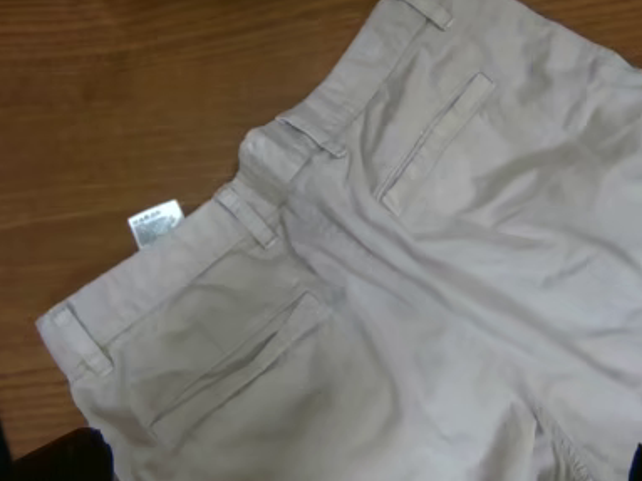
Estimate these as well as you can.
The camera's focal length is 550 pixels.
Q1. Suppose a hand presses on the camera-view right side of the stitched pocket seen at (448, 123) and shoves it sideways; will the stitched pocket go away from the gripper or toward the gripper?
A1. Toward the gripper.

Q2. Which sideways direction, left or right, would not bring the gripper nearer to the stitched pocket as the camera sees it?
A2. Left.

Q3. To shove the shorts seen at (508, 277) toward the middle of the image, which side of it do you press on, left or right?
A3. Right.

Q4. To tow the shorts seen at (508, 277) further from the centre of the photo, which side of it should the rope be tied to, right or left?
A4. Right.

